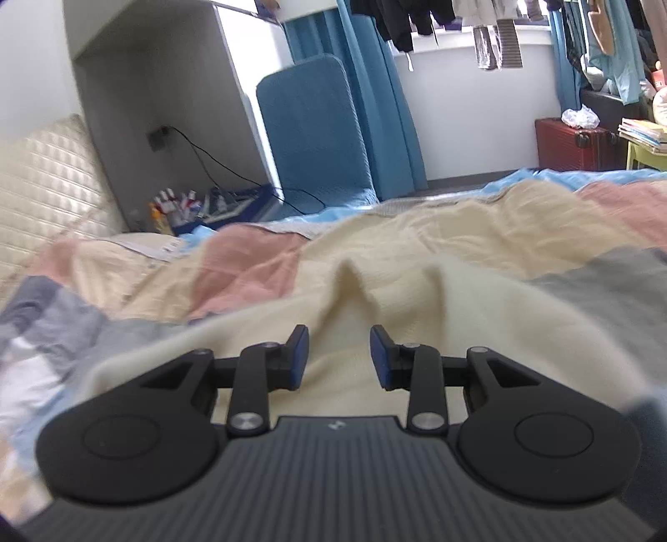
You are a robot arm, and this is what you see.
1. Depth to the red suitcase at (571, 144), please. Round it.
around 118 centimeters
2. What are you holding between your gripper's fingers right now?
Nothing, the fingers are open
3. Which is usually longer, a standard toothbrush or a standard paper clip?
A standard toothbrush is usually longer than a standard paper clip.
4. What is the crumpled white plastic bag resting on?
The crumpled white plastic bag is on top of the red suitcase.
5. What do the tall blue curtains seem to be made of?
The curtains seem to be made of fabric.
